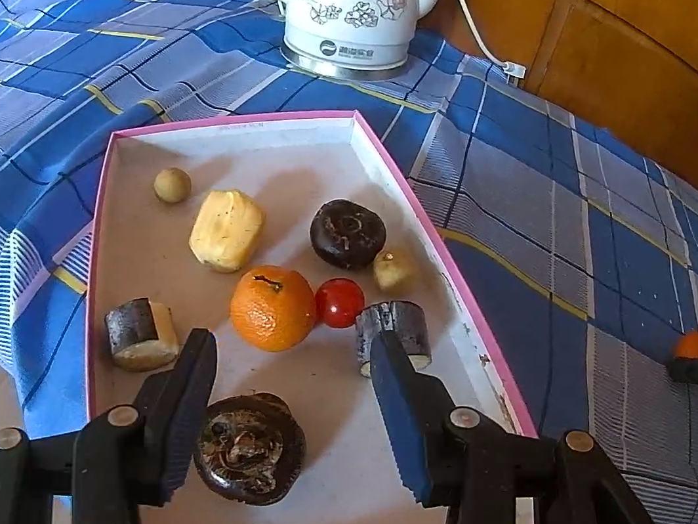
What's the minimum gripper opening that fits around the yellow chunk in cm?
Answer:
3.9
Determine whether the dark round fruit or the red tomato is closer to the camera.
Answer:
dark round fruit
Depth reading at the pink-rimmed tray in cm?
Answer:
21.0
